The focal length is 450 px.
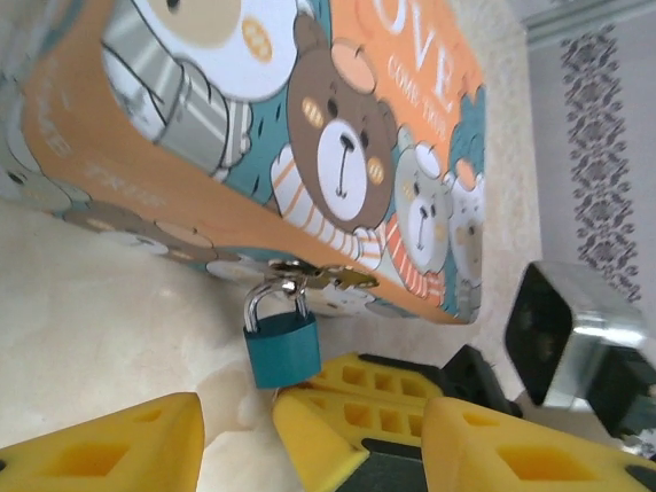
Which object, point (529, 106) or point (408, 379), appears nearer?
point (408, 379)

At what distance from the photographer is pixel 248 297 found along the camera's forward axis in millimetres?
149

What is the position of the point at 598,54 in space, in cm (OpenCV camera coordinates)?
(40.3, -28.6, 68.8)

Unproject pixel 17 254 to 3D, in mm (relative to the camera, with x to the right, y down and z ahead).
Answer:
(-84, 2, 118)

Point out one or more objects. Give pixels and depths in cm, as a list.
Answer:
- box [327,112]: 11.5 cm

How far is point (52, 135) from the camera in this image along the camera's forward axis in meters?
0.084

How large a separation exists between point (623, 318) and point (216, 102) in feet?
0.443

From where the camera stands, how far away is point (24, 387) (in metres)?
0.117

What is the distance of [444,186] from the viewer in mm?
174

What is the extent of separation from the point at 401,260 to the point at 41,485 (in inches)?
4.21

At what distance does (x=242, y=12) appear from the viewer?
0.304 feet

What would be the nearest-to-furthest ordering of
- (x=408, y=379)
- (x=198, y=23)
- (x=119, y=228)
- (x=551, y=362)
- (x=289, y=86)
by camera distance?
(x=198, y=23) → (x=289, y=86) → (x=119, y=228) → (x=551, y=362) → (x=408, y=379)

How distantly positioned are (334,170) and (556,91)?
73.3 cm

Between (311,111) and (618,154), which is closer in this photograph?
(311,111)

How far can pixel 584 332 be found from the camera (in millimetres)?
141

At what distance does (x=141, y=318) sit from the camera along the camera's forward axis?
0.479 ft

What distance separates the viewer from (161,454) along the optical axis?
0.068m

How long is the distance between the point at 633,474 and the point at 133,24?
101 mm
